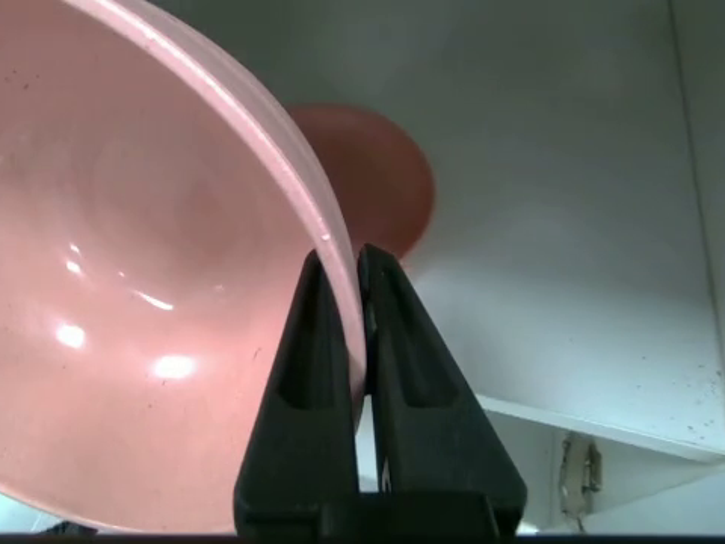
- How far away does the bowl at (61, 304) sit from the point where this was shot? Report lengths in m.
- Approximately 0.151 metres.
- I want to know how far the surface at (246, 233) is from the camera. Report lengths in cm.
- I'd estimate 13.6 centimetres.
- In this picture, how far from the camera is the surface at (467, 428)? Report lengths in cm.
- The depth is 7.5 centimetres.
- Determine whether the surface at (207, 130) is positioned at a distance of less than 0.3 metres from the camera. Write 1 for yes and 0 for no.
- 1
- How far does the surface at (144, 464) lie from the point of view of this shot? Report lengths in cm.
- 14.4 centimetres or so.
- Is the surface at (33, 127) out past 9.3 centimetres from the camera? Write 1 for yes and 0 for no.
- 1
